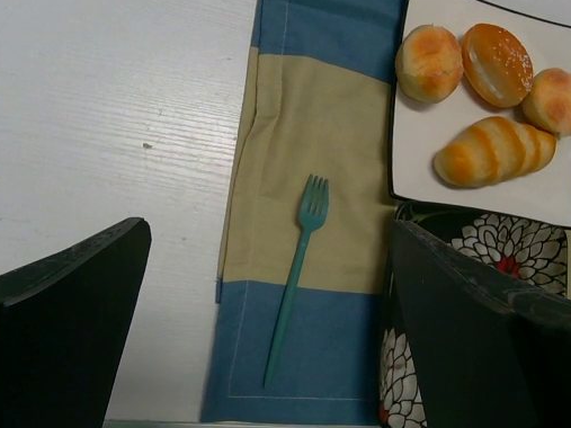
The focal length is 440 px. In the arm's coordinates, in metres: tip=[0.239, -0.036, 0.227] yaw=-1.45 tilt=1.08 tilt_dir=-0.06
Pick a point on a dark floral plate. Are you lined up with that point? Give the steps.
Dark floral plate: pixel (528, 249)
Where the gripper would land if it went straight down: (194, 242)
Error right in the image ≈ 0.316 m
Error up in the image ≈ -0.005 m
Image right, in the arm's axes = (cos(yaw), sin(yaw)) = (cos(-1.45), sin(-1.45)) = (0.121, -0.993)
Image up, in the arm's axes = (-sin(yaw), cos(yaw)) = (0.993, 0.121)
Move = error right * image right + error up * image up = 0.316 * (0.121, -0.993) + (-0.005) * (0.993, 0.121) = (0.033, -0.314) m
Goal = tip + move = (0.239, -0.036) + (0.033, -0.314) = (0.272, -0.350) m
Length of the move = sqrt(0.033^2 + (-0.314)^2) = 0.316 m
Lined up (within 0.02 m)? 0.316 >= 0.02, so no
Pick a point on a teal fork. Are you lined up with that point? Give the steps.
Teal fork: pixel (315, 198)
Where the gripper would land if it went straight down: (194, 242)
Error right in the image ≈ 0.100 m
Error up in the image ≈ 0.038 m
Image right, in the arm's axes = (cos(yaw), sin(yaw)) = (cos(-1.45), sin(-1.45)) = (0.121, -0.993)
Image up, in the arm's axes = (-sin(yaw), cos(yaw)) = (0.993, 0.121)
Move = error right * image right + error up * image up = 0.100 * (0.121, -0.993) + 0.038 * (0.993, 0.121) = (0.050, -0.095) m
Goal = tip + move = (0.239, -0.036) + (0.050, -0.095) = (0.289, -0.131) m
Length of the move = sqrt(0.050^2 + (-0.095)^2) = 0.107 m
Lined up (within 0.02 m)? 0.107 >= 0.02, so no
